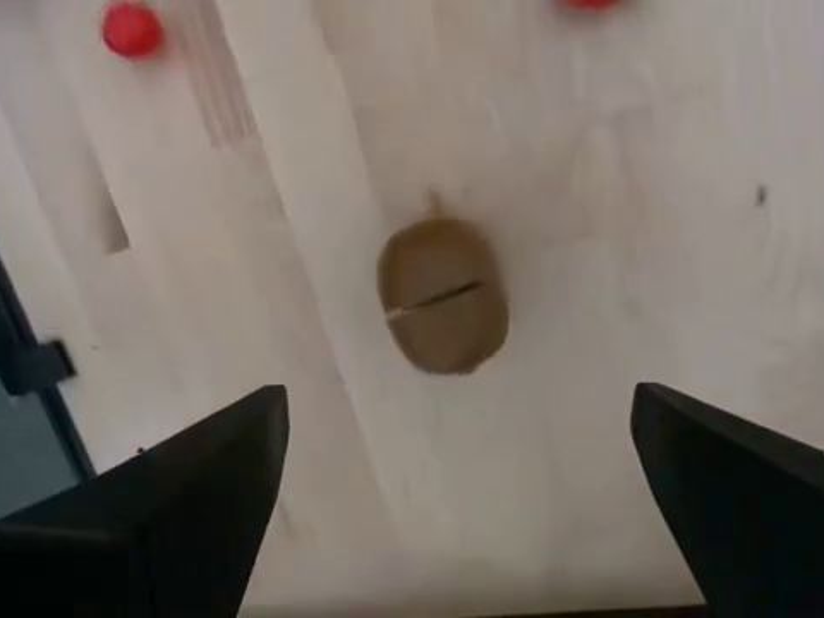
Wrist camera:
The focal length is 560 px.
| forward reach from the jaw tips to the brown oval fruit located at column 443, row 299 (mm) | 110 |
